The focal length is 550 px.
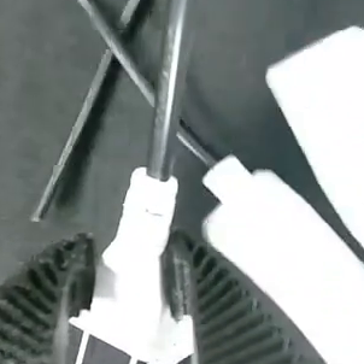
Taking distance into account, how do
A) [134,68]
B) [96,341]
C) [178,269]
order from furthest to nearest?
[96,341]
[134,68]
[178,269]

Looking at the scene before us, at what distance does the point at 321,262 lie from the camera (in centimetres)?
12.6

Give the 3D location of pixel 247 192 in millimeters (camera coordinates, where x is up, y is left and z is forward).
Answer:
(-2, -16, 131)

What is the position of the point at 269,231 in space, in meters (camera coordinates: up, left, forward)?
(-0.011, -0.020, 0.128)

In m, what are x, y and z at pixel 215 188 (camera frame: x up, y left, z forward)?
(-0.002, -0.008, 0.134)

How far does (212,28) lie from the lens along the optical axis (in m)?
0.144

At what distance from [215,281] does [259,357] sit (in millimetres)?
23

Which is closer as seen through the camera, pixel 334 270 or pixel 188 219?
pixel 334 270

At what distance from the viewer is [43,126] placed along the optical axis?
154 mm

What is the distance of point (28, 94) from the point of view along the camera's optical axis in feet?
0.503

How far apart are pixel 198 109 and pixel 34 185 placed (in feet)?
0.173

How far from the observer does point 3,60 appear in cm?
15.3

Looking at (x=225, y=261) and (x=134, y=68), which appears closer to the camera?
(x=225, y=261)

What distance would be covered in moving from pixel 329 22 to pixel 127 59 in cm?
5.2

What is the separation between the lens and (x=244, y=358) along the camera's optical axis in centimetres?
9.3

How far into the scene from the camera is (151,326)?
125mm

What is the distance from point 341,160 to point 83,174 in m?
0.072

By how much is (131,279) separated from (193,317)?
2.2cm

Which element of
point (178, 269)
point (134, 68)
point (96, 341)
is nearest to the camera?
point (178, 269)

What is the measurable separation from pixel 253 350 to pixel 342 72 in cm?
5.9

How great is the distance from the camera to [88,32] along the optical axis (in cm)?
14.8

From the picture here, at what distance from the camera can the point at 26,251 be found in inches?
6.35
